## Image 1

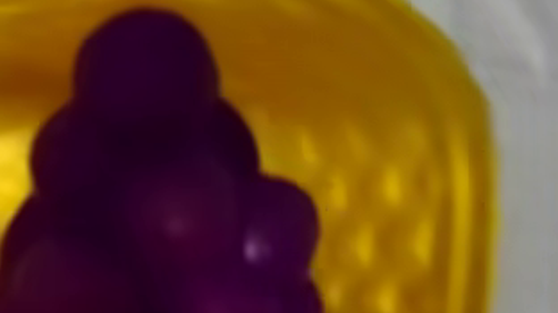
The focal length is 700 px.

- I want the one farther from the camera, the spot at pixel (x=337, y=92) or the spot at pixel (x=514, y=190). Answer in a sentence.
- That would be the spot at pixel (x=514, y=190).
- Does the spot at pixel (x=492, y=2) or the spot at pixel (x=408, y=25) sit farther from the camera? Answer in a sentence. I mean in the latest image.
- That's the spot at pixel (x=492, y=2).
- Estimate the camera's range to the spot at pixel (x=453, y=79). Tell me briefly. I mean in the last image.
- Estimated at 16.6 cm.
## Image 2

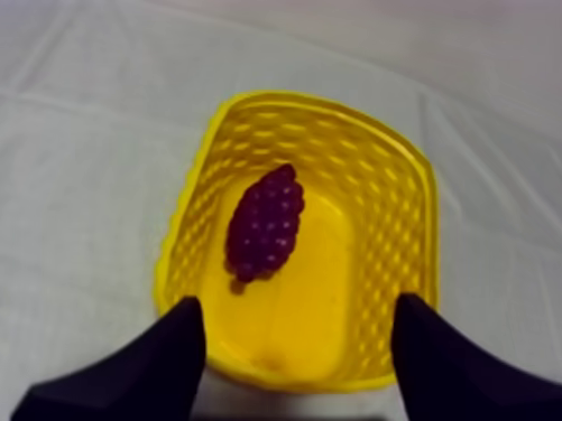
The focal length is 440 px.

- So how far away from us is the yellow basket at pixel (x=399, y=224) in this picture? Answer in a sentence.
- The camera is 36.1 cm from the yellow basket at pixel (x=399, y=224).
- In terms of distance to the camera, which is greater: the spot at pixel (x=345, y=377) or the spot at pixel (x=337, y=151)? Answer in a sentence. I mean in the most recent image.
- I'd go with the spot at pixel (x=337, y=151).
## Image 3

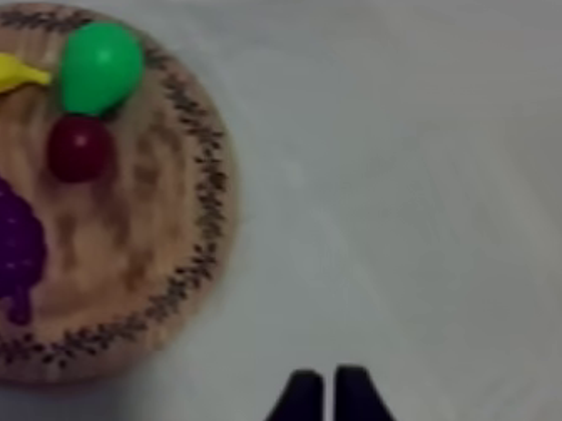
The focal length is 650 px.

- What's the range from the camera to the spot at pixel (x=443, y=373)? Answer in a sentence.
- The camera is 52.3 cm from the spot at pixel (x=443, y=373).
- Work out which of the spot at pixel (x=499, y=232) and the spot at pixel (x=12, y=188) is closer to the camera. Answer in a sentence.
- The spot at pixel (x=12, y=188) is closest.
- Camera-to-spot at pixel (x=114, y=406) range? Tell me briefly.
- Maybe 41.7 cm.
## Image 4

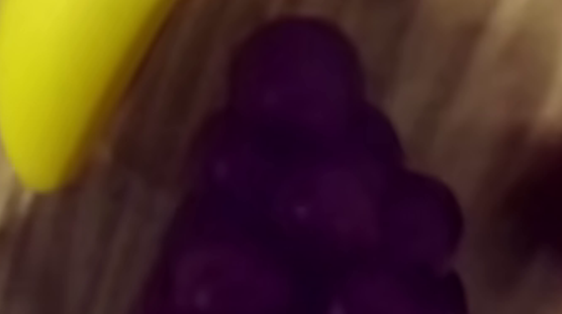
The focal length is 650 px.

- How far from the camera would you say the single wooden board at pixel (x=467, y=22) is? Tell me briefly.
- Around 11.6 cm.
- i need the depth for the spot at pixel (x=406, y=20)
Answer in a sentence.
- The spot at pixel (x=406, y=20) sits about 11.7 cm away.
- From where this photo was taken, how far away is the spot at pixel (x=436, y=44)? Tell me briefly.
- Around 11.8 cm.
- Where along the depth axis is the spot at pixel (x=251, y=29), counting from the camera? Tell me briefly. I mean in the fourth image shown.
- Maybe 11.7 cm.
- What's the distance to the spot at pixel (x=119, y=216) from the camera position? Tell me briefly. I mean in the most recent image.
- Roughly 12.7 cm.
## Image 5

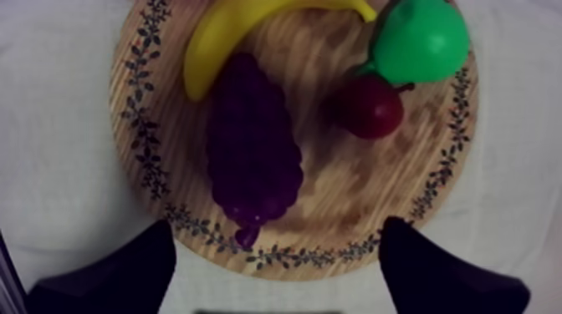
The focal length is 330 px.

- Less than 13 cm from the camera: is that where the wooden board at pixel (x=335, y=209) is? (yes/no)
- no
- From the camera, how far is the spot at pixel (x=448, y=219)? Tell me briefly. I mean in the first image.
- Roughly 17.7 cm.
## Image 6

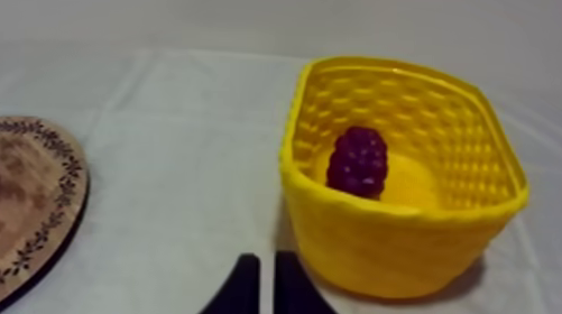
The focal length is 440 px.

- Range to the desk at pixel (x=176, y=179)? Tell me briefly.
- Close to 42.1 cm.
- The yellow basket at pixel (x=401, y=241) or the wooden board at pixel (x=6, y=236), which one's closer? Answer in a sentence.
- Pretty sure it's the yellow basket.
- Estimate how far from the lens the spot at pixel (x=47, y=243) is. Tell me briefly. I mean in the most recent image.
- Estimated at 32.8 cm.
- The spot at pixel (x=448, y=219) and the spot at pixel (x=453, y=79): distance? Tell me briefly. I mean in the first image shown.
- Around 3.6 cm, point to point.
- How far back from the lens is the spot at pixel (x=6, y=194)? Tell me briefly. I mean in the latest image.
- Looks like 36.9 cm.
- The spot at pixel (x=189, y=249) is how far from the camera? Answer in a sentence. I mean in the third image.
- I'd estimate 46.7 cm.
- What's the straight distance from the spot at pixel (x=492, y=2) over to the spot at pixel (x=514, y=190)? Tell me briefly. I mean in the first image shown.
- Around 8.2 cm.
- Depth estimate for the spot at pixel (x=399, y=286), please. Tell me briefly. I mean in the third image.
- 54.1 cm or so.
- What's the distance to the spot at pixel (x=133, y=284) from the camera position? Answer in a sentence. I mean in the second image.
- The depth is 33.7 cm.
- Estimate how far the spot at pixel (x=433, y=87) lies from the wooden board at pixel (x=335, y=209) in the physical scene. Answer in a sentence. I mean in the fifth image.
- They're about 13.3 cm apart.
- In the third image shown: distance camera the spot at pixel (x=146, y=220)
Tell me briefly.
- Roughly 46.6 cm from the viewpoint.
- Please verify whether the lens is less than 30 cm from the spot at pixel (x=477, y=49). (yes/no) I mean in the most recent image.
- no
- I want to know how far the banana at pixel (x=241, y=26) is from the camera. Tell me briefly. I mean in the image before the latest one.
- 19.9 cm or so.
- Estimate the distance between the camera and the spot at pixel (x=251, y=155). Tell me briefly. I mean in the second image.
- About 38.7 cm.
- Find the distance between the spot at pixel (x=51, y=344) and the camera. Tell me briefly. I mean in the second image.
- Looks like 29.5 cm.
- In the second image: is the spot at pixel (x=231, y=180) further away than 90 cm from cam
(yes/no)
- no
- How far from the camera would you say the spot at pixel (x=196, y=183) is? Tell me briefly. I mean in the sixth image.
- Estimated at 41.8 cm.
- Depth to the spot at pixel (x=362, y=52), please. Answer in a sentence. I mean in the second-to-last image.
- I'd say 23.7 cm.
